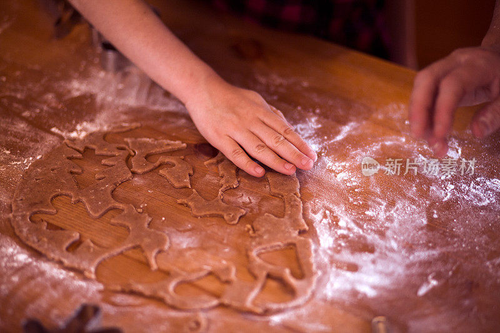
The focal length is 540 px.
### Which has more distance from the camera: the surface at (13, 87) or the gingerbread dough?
surface at (13, 87)

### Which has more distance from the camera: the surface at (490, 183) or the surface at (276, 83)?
surface at (276, 83)

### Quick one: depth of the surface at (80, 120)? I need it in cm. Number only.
73.3

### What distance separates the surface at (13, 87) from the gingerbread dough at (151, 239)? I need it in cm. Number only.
36.8

